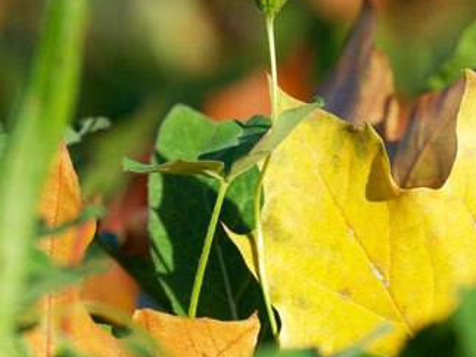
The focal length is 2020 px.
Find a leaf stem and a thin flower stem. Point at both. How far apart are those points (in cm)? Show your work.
Leaf stem: at (207, 250), depth ≈ 40.9 cm
Thin flower stem: at (260, 186), depth ≈ 40.8 cm
Gap across the image ≈ 1.7 cm
Depth gap = 40.9 − 40.8 = 0.1 cm
Straight-line distance = √(gap across the image² + depth gap²) = √(1.7² + 0.1²) = 1.7 cm
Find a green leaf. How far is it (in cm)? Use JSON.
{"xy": [192, 224], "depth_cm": 46.2}
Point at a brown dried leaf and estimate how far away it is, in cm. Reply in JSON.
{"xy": [360, 73], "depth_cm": 53.6}
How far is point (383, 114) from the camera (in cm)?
53.5
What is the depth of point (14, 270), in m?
0.329
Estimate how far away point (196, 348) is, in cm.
39.7
